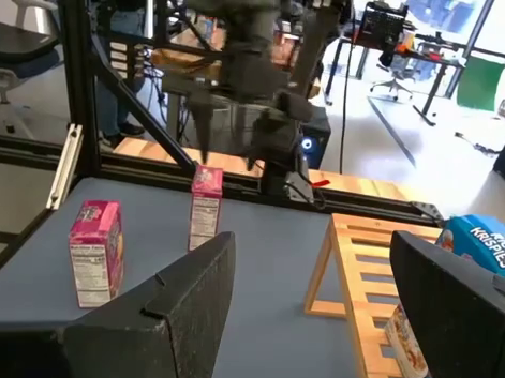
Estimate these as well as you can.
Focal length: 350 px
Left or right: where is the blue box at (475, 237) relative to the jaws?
right
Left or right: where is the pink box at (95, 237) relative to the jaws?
left
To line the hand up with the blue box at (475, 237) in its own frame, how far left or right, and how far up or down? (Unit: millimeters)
106 mm right, 48 mm down
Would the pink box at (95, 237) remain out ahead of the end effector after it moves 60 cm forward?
no
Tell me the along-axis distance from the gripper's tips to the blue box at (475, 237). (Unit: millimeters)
97 mm
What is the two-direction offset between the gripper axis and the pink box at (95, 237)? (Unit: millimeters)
223 mm left, 127 mm down
